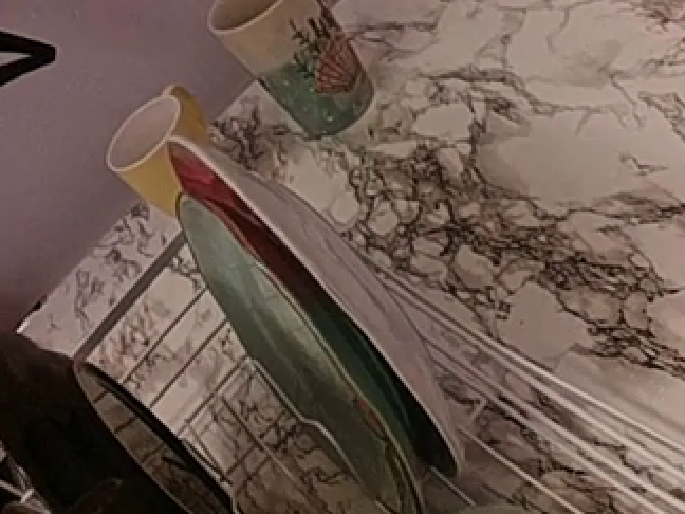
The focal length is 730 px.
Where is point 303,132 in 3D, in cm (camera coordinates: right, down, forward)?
(-3.6, -11.1, 65.1)

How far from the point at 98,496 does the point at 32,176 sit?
72.3 centimetres

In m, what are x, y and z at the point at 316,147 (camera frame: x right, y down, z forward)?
(-0.023, -0.095, 0.630)

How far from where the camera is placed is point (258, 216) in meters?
0.269

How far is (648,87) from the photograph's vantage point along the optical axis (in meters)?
0.471

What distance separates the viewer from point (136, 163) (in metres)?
0.567

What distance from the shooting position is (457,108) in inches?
22.12

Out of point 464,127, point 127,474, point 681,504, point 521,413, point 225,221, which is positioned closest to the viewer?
point 127,474

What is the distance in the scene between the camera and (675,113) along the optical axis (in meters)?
0.445

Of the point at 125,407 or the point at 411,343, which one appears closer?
the point at 411,343

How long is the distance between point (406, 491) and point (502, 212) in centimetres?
22.9

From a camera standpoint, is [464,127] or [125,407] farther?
[464,127]

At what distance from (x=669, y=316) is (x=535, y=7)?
0.325 metres

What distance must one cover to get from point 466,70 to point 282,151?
0.182 metres

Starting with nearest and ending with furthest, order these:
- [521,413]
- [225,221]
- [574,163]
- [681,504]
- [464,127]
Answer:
[225,221]
[681,504]
[521,413]
[574,163]
[464,127]

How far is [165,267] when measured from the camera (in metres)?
0.644

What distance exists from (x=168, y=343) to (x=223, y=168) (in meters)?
0.342

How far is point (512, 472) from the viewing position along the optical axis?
1.243 ft

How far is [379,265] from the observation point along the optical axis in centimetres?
51.5

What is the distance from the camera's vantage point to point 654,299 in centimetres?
38.7

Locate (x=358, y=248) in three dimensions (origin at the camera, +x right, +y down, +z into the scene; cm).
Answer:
(1.2, -0.6, 53.3)

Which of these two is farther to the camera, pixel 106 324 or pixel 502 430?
pixel 106 324

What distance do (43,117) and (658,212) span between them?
1.995 feet
